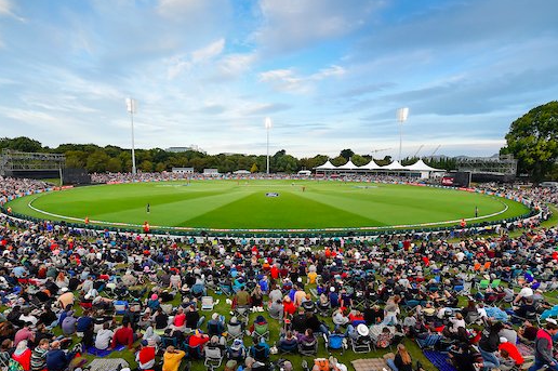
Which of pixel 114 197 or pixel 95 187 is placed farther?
pixel 95 187

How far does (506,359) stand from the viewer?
805cm

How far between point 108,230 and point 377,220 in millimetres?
27020

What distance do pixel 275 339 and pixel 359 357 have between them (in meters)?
2.72

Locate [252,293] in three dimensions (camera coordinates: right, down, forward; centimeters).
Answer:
(-110, 445, 1224)

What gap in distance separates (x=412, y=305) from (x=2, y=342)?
13261 mm

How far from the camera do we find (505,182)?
7459 cm

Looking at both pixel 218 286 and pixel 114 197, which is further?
pixel 114 197

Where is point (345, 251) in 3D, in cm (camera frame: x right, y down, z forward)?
(459, 463, 2106)

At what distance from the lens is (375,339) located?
926 cm

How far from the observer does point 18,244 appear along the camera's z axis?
66.2ft

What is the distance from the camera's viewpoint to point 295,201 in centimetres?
4652

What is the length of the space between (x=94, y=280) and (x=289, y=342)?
1006 cm

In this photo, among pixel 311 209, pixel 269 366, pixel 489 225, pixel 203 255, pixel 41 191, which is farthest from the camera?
pixel 41 191

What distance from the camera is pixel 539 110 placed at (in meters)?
71.4

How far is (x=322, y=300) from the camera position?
11401 millimetres

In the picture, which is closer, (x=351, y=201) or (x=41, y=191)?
(x=351, y=201)

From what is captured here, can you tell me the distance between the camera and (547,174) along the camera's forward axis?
78.3 meters

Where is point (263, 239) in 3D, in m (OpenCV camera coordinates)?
(-1.28, 4.38, 24.10)

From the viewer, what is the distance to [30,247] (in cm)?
1939

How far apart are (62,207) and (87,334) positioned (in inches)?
1604

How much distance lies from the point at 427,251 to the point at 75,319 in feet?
65.4

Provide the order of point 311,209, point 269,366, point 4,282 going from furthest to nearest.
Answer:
point 311,209 > point 4,282 > point 269,366
